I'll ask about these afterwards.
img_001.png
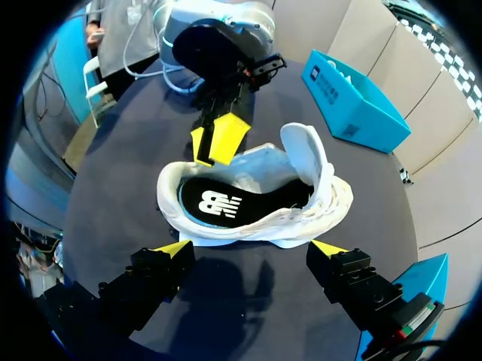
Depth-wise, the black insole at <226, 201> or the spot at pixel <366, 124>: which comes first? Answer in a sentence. The nearer to the camera, of the black insole at <226, 201> and the spot at pixel <366, 124>, is the black insole at <226, 201>.
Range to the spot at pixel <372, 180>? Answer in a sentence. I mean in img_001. The spot at pixel <372, 180> appears at a camera distance of 0.333 m.
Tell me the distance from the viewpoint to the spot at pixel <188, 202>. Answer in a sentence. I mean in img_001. The range from the camera to the spot at pixel <188, 202> is 0.146 m.
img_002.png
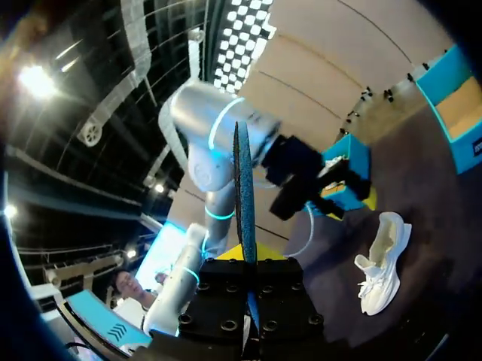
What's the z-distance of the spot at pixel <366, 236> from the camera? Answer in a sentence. The camera sees the spot at pixel <366, 236> at a depth of 0.433 m.
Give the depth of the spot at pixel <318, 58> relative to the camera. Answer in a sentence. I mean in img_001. Looking through the camera, the spot at pixel <318, 58> is about 0.381 m away.
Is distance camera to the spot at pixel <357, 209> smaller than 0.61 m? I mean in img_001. Yes.
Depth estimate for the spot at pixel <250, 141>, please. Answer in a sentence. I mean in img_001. The camera is separated from the spot at pixel <250, 141> by 0.307 m.
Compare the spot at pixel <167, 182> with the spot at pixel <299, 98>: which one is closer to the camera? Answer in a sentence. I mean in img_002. Of the spot at pixel <167, 182> and the spot at pixel <299, 98>, the shallower in depth is the spot at pixel <299, 98>.
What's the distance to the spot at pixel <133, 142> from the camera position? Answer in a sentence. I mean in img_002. The spot at pixel <133, 142> has a depth from the camera of 3.930 m.
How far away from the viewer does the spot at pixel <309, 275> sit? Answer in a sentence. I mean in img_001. The spot at pixel <309, 275> has a depth from the camera of 0.213 m.
